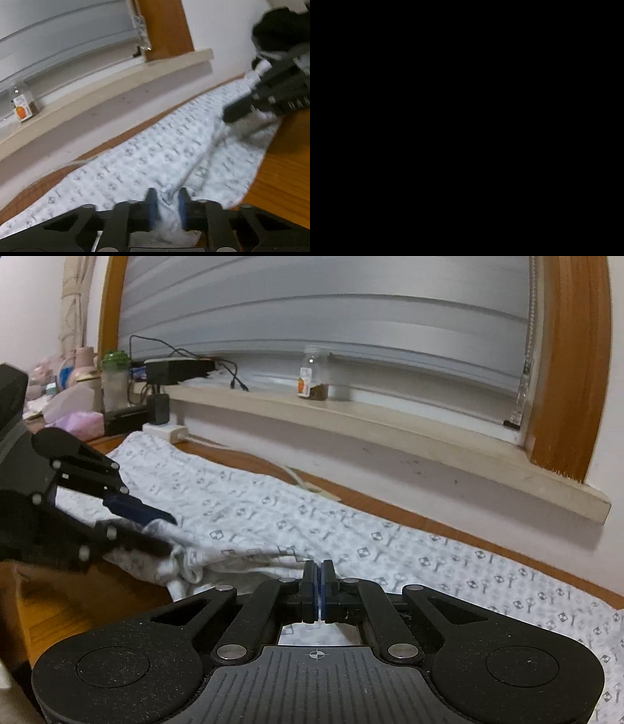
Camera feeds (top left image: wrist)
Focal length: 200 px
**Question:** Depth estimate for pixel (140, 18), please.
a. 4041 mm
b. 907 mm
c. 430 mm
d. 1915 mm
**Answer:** c

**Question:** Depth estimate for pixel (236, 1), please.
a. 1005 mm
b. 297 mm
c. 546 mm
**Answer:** c

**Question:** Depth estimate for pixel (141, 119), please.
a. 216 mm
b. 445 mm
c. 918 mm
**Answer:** b

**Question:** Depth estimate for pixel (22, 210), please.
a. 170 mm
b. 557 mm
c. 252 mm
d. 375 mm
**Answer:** c

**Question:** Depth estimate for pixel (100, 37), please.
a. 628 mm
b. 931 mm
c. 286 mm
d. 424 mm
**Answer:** d

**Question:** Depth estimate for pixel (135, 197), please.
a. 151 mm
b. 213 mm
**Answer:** b

